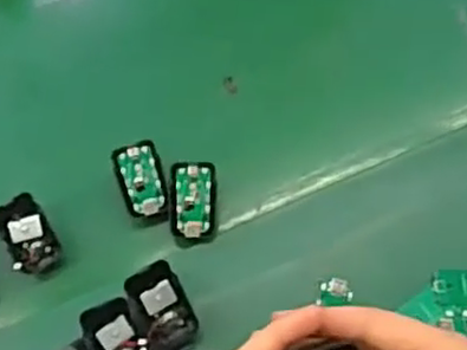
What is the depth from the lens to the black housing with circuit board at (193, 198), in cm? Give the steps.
Opposite edges: (192, 162), (192, 244)
Actual size across the view ≈ 7.6 cm
Size in pixels = 244 - 162 = 82 px
Focal length ≈ 770 px
Distance = focal length * actual size / size in pixels = 770 * 7.6 / 82 = 71.4 cm
